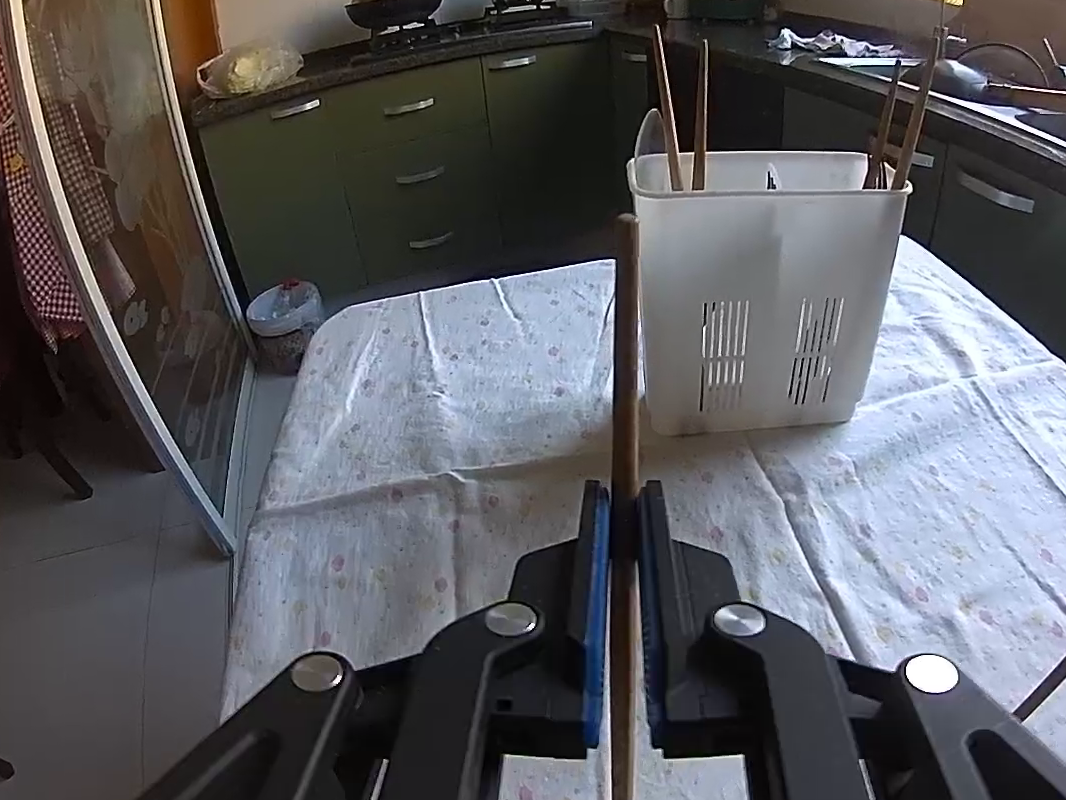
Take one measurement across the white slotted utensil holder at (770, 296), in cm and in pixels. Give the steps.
Actual span ≈ 16.6 cm
Opposite edges: (769, 151), (769, 428)
Apparent span = 428 − 151 = 277 px
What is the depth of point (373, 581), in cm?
29.3
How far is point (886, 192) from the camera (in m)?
0.28
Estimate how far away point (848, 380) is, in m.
0.35
